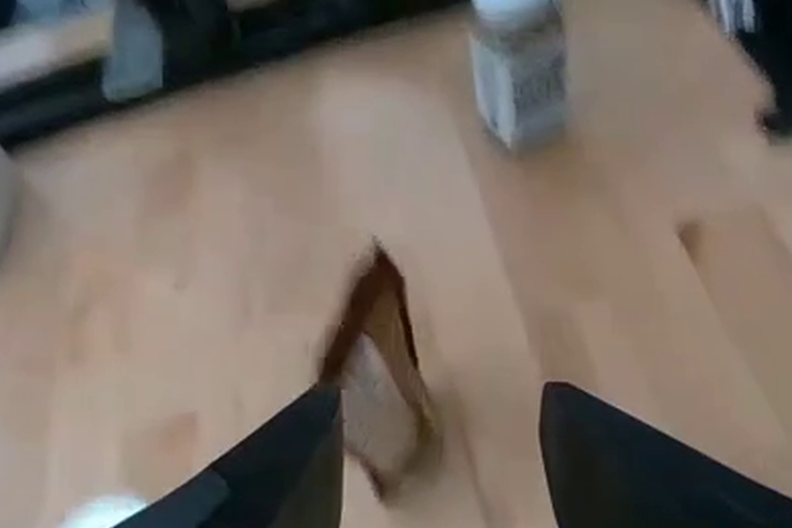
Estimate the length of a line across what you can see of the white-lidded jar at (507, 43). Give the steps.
Physical span ≈ 5.1 cm
Edge pixels: (471, 45), (563, 42)
Apparent span = √((563 − 471)² + (45 − 42)²) = 92 px
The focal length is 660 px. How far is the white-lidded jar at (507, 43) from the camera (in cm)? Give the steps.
Depth = focal length × physical span / apparent span = 660 × 5.1 / 92 = 36.6 cm
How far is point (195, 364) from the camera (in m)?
0.386
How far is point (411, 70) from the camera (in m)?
0.478
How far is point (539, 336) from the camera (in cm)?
34.4
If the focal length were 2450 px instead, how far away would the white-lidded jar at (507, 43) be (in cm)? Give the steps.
Depth = focal length × physical span / apparent span = 2450 × 5.1 / 92 = 135.8 cm
